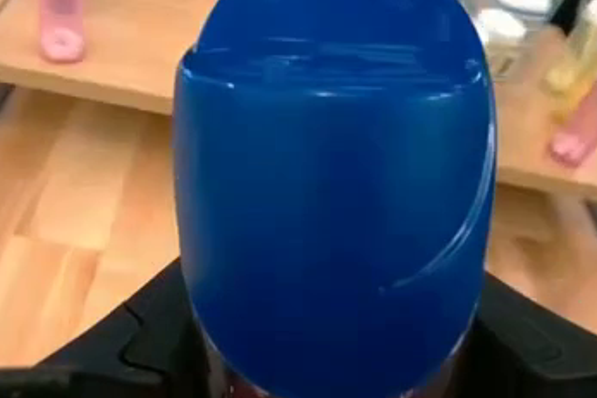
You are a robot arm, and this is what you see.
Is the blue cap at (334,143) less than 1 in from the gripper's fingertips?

No.

